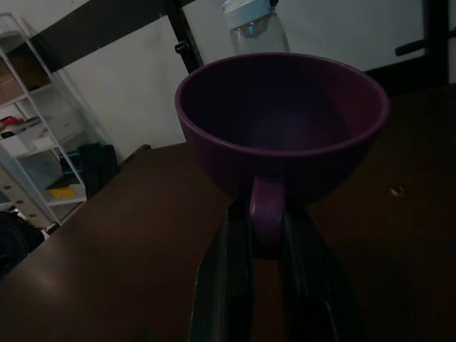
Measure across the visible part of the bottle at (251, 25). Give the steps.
Physical size: about 6.6 cm
Opposite edges: (230, 27), (281, 24)
Size in pixels = sqrt((281 - 230)^2 + (27 - 24)^2) = 51 px
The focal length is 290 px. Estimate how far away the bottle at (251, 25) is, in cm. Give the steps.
Depth = focal length * physical size / size in pixels = 290 * 6.6 / 51 = 37.5 cm
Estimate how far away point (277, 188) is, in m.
0.092
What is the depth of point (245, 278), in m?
0.070
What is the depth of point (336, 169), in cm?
9.7
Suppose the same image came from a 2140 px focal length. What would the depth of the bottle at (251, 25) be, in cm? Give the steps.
Depth = focal length * physical size / size in pixels = 2140 * 6.6 / 51 = 276.9 cm
